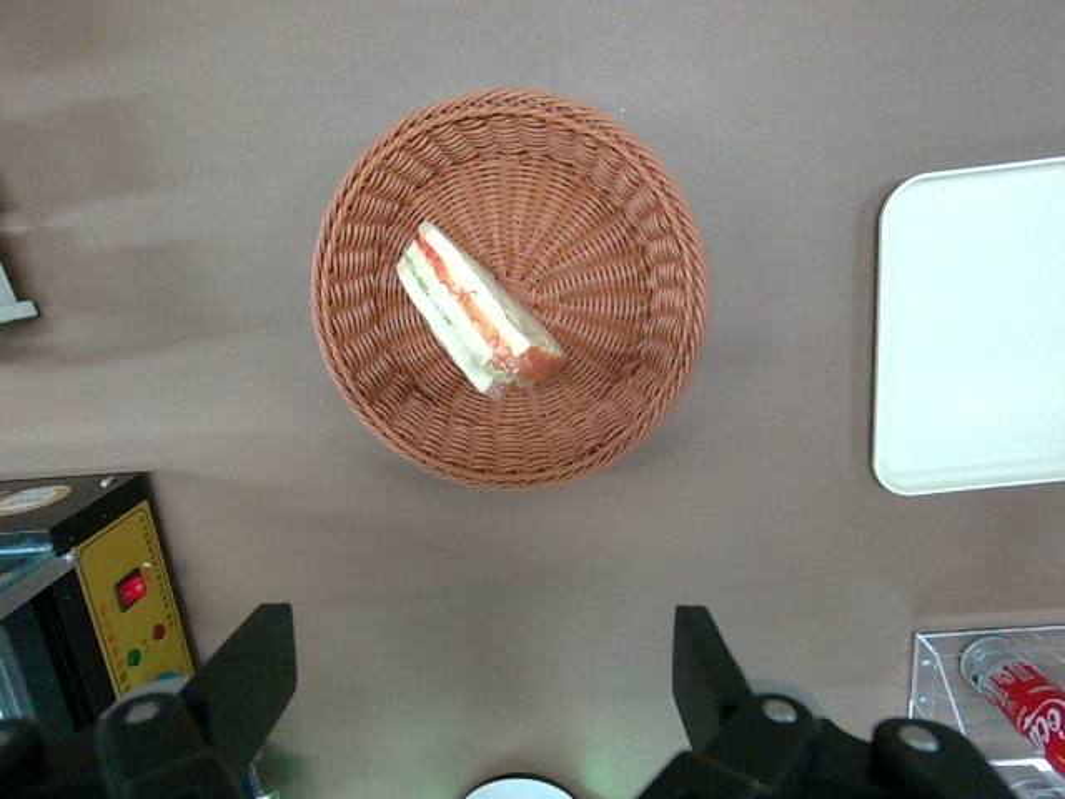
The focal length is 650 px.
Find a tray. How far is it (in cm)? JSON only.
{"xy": [975, 333], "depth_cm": 52.3}
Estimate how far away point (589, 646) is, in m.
0.618
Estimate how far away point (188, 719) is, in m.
0.105
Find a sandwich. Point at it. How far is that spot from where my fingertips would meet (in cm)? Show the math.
Where the fingertips would meet: pixel (489, 615), depth ≈ 16.3 cm
Sandwich: pixel (473, 310), depth ≈ 43.4 cm
Ahead = object depth − fingertip depth = 43.4 − 16.3 = 27.1 cm
Right of the fingertips ≈ -3.1 cm
Down from the fingertips ≈ -11.8 cm
Total distance = √(ahead² + right² + down²) = √(27.1² + (-3.1)² + (-11.8)²) = 29.7 cm
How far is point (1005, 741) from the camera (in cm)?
61.8
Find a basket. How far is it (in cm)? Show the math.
Pixel: (649, 400)
Edges: (509, 90), (509, 488)
Size in the image = 488 − 90 = 398 px
Actual size ≈ 29.0 cm
Distance = focal length × actual size / size in the image = 650 × 29.0 / 398 = 47.4 cm
